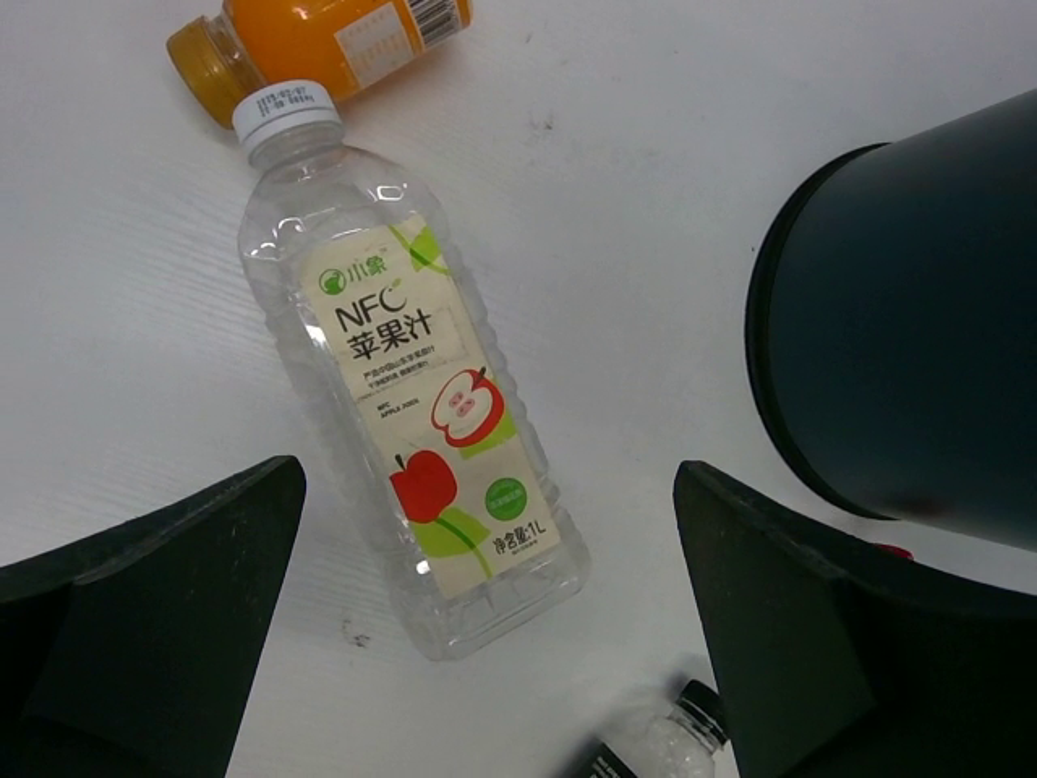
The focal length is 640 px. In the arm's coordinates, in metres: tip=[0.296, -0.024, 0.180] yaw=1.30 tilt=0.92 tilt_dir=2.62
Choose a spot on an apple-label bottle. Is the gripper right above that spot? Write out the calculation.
Apple-label bottle: pixel (413, 422)
Going straight down, the gripper lands at: (425, 446)
Error right in the picture ≈ -0.005 m
Error up in the picture ≈ 0.009 m
Picture right, in the arm's axes = (cos(yaw), sin(yaw)) = (cos(1.30), sin(1.30)) = (0.267, 0.964)
Picture up, in the arm's axes = (-sin(yaw), cos(yaw)) = (-0.964, 0.267)
Move = error right × picture right + error up × picture up = -0.005 × (0.267, 0.964) + 0.009 × (-0.964, 0.267) = (-0.010, -0.002) m
Goal = tip + move = (0.296, -0.024) + (-0.010, -0.002) = (0.286, -0.026) m
Length of the move = √((-0.010)² + (-0.002)²) = 0.010 m
Lined up (within 0.02 m)? 0.010 < 0.02, so yes
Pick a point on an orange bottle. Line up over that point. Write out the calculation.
Orange bottle: pixel (308, 41)
Going straight down, the gripper lands at: (425, 446)
Error right in the picture ≈ -0.042 m
Error up in the picture ≈ 0.152 m
Picture right, in the arm's axes = (cos(yaw), sin(yaw)) = (cos(1.30), sin(1.30)) = (0.267, 0.964)
Picture up, in the arm's axes = (-sin(yaw), cos(yaw)) = (-0.964, 0.267)
Move = error right × picture right + error up × picture up = -0.042 × (0.267, 0.964) + 0.152 × (-0.964, 0.267) = (-0.158, 0.000) m
Goal = tip + move = (0.296, -0.024) + (-0.158, 0.000) = (0.138, -0.024) m
Length of the move = √((-0.158)² + 0.000²) = 0.158 m
Lined up to begin with (within 0.02 m)? 0.158 ≥ 0.02, so no
